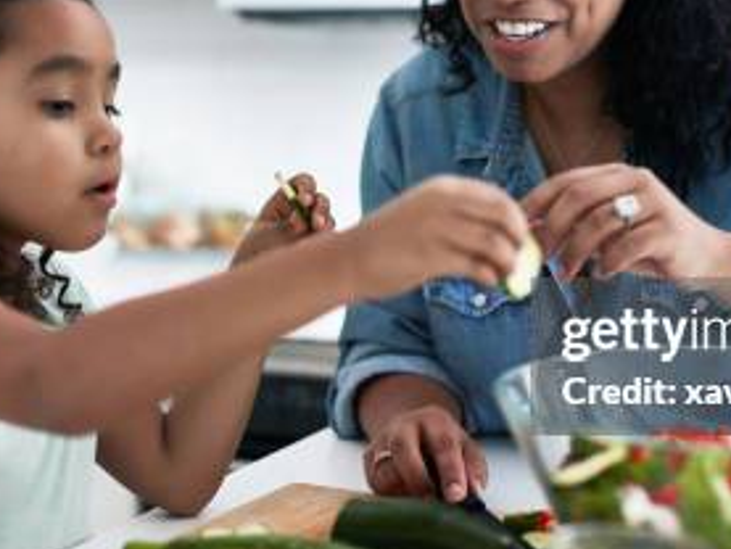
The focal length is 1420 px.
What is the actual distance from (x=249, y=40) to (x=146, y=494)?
232 centimetres

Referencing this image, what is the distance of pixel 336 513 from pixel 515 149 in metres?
0.57

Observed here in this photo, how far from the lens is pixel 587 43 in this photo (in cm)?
139

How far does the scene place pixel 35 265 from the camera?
1.35 metres

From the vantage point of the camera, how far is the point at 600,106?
1.56 m

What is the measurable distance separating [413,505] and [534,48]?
55 cm

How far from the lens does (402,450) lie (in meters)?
1.17

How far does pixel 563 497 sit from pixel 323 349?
1.85 metres

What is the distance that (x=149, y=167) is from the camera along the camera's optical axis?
11.3 ft

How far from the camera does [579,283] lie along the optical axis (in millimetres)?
1472

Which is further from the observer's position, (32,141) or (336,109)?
(336,109)

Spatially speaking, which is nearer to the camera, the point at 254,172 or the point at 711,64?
the point at 711,64

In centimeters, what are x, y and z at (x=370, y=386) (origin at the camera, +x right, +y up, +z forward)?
(1, -11, 145)

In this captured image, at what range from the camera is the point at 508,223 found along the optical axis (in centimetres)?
83

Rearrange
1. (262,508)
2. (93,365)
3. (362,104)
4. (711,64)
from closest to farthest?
1. (93,365)
2. (262,508)
3. (711,64)
4. (362,104)

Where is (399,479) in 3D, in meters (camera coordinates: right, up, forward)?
(0.03, -0.17, 1.17)

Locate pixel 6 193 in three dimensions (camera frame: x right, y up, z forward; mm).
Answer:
(-297, 67, 1176)

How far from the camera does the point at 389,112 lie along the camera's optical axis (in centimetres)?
159

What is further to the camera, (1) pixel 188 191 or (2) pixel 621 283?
(1) pixel 188 191

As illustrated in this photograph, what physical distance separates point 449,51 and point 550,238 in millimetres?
605

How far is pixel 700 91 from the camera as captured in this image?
4.71 ft

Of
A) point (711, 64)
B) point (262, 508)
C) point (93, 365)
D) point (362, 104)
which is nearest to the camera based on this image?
point (93, 365)

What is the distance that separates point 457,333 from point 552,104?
29 cm
